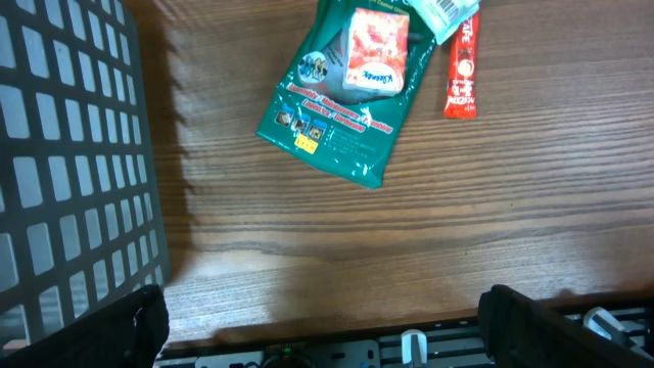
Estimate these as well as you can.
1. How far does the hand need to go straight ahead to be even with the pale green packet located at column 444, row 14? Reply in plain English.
Looking down the gripper's axis, the fingertips are behind the pale green packet located at column 444, row 14 by 28.2 cm.
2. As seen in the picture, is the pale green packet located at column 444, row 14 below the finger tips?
No.
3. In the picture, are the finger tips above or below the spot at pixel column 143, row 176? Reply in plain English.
The finger tips appear below the spot at pixel column 143, row 176 in the picture.
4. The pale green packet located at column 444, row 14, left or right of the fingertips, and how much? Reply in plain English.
To line the gripper up with the pale green packet located at column 444, row 14, it needs to move 11.0 cm to the right.
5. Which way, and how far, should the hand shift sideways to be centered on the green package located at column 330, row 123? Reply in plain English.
The lateral offset of the green package from the gripper fingertips is 0.3 cm to the right.
